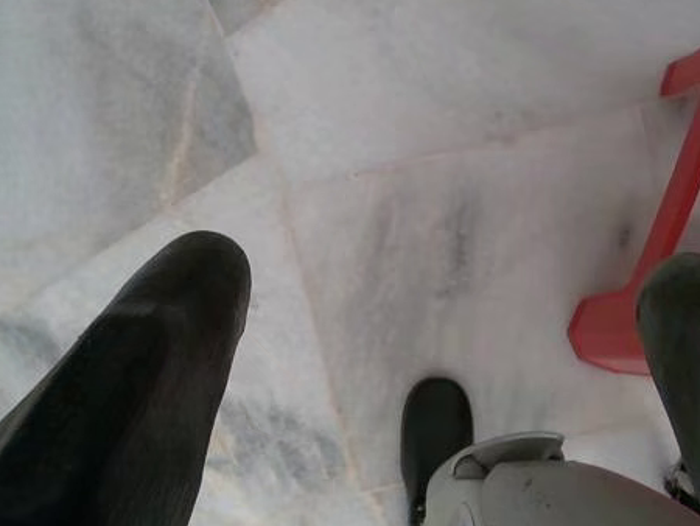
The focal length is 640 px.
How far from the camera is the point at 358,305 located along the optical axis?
0.644 metres

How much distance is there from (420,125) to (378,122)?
0.044 meters

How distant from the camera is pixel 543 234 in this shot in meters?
0.637

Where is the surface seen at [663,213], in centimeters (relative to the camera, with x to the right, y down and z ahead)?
(27.2, -4.2, 52.7)

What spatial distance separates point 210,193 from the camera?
66.6cm

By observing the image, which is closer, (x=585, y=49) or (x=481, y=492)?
(x=481, y=492)

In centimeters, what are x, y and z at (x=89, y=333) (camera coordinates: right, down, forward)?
(-3.1, 0.8, 7.6)

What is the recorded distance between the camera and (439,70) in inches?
26.07

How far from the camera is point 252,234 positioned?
2.162 feet

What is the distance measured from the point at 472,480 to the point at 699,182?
1.137ft

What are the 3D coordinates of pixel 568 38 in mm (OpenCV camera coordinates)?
(234, -243, 657)

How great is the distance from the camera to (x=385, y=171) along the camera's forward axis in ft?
2.149

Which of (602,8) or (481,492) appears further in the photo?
(602,8)

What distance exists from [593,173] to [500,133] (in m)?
0.107

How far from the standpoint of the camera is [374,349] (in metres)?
0.640

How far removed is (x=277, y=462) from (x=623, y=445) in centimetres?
34.7

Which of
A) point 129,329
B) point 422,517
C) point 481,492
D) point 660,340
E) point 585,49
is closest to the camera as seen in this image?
point 129,329

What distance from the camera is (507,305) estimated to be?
633 mm

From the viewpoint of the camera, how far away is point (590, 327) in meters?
0.576

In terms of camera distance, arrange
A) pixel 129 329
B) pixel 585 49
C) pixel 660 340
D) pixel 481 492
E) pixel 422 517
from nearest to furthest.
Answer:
pixel 129 329
pixel 660 340
pixel 481 492
pixel 422 517
pixel 585 49

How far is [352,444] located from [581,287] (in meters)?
0.282

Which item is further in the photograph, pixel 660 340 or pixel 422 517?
pixel 422 517

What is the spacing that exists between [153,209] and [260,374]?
8.09 inches
